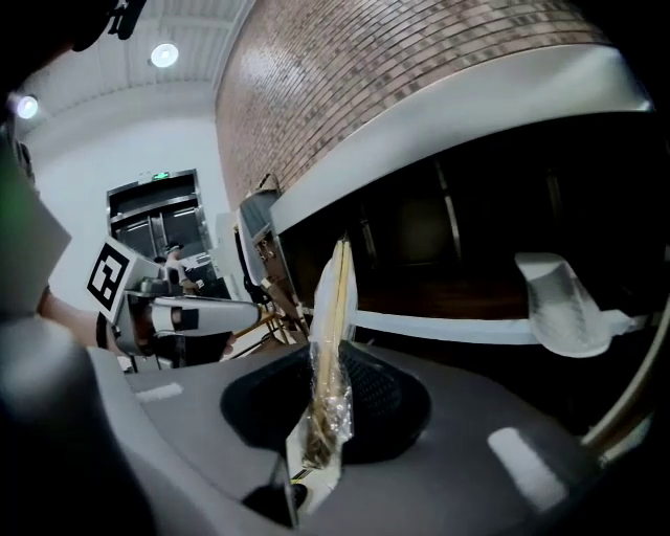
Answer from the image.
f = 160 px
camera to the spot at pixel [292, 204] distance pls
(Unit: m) The distance from the camera to the spot at pixel [292, 204] is 0.338 metres.
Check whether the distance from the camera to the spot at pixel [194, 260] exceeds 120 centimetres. yes
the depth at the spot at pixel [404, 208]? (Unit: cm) The distance between the lens and the spot at pixel [404, 208] is 55.7 centimetres.
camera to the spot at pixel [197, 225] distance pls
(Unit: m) The range from the camera to the spot at pixel [197, 225] is 2.346 metres.
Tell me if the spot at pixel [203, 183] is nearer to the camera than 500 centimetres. yes
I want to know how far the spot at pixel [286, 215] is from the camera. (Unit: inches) The z-distance from the camera to the spot at pixel [286, 215] is 14.5 inches.
